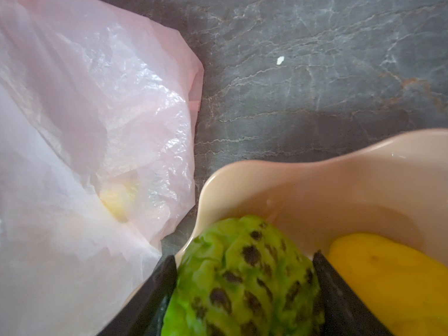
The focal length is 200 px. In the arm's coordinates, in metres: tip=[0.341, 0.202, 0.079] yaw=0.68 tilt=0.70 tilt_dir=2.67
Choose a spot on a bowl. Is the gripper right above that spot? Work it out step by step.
Bowl: at (358, 179)
Spot straight below the gripper: (237, 268)
Gap right in the picture ≈ 0.057 m
Gap up in the picture ≈ 0.039 m
Picture right, in the arm's axes = (cos(yaw), sin(yaw)) = (cos(0.68), sin(0.68)) = (0.778, 0.629)
Picture up, in the arm's axes = (-sin(yaw), cos(yaw)) = (-0.629, 0.778)
Move = gap right × picture right + gap up × picture up = 0.057 × (0.778, 0.629) + 0.039 × (-0.629, 0.778) = (0.020, 0.066) m
New position = tip + move = (0.341, 0.202) + (0.020, 0.066) = (0.361, 0.268) m
Distance to move = √(0.020² + 0.066²) = 0.069 m
Lined up (within 0.02 m)? 0.069 ≥ 0.02, so no
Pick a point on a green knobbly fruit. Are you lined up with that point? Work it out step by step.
Green knobbly fruit: at (245, 288)
Spot straight below the gripper: (237, 268)
Gap right in the picture ≈ 0.012 m
Gap up in the picture ≈ 0.003 m
Picture right, in the arm's axes = (cos(yaw), sin(yaw)) = (cos(0.68), sin(0.68)) = (0.778, 0.629)
Picture up, in the arm's axes = (-sin(yaw), cos(yaw)) = (-0.629, 0.778)
Move = gap right × picture right + gap up × picture up = 0.012 × (0.778, 0.629) + 0.003 × (-0.629, 0.778) = (0.007, 0.010) m
New position = tip + move = (0.341, 0.202) + (0.007, 0.010) = (0.348, 0.212) m
Distance to move = √(0.007² + 0.010²) = 0.012 m
Lined up (within 0.02 m)? 0.012 < 0.02, so yes
